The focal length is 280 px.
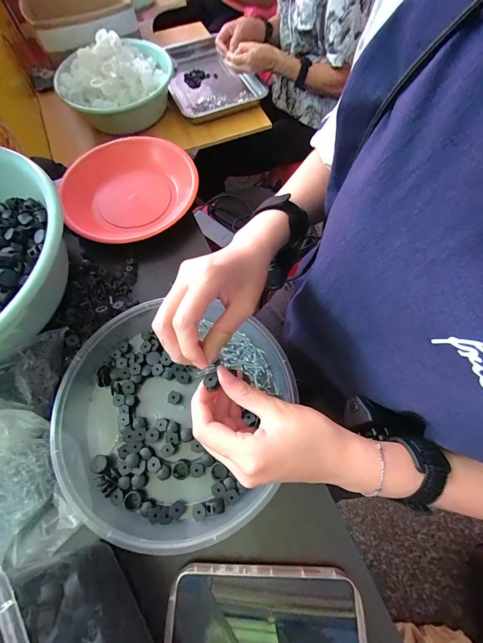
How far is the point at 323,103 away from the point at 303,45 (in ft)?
0.536

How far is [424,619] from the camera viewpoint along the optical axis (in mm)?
791

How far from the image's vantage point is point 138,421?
0.958 ft

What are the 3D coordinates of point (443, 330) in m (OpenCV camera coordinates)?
(0.121, 0.006, 0.167)

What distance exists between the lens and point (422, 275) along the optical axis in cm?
17.2

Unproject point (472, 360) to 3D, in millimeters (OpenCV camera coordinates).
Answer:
(131, 23, 158)

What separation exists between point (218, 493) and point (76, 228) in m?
0.359

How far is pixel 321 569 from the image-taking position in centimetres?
24.2

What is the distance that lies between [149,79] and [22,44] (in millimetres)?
594

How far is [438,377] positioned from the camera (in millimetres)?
181

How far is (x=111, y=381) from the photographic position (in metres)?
0.312

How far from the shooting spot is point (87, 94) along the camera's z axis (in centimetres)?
75.9

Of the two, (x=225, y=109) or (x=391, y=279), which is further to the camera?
(x=225, y=109)

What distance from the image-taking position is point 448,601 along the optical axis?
816mm

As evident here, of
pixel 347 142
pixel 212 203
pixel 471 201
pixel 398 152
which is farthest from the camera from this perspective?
pixel 212 203

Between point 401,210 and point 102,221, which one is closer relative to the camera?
point 401,210

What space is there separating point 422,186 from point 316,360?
22.9 cm

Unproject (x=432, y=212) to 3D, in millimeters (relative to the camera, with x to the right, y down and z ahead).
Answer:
(113, -64, 165)

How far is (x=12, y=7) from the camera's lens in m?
0.819

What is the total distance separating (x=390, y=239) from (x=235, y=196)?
0.680 meters

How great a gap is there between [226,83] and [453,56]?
1096 millimetres

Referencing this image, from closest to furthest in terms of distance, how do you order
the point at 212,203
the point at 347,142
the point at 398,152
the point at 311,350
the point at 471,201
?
the point at 471,201 → the point at 398,152 → the point at 347,142 → the point at 311,350 → the point at 212,203
